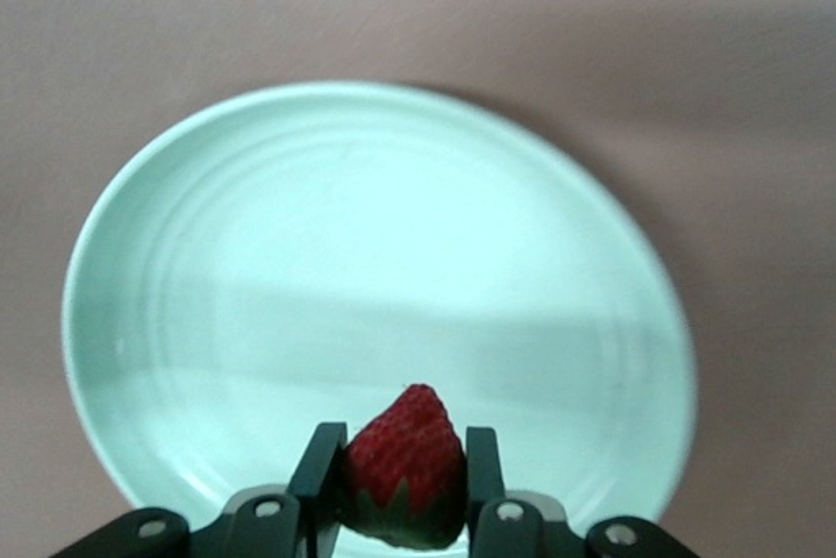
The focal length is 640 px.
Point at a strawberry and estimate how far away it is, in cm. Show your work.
Pixel: (404, 481)
Opposite edges: (404, 391), (404, 545)
Apparent size = 545 - 391 = 154 px
Real size ~ 3.4 cm
Distance from the camera = focal length * real size / apparent size = 640 * 3.4 / 154 = 14.1 cm
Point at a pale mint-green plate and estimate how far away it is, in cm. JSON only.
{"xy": [243, 269], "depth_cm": 21.2}
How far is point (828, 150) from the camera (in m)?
0.178
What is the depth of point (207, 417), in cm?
23.3
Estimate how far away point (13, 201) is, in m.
0.218
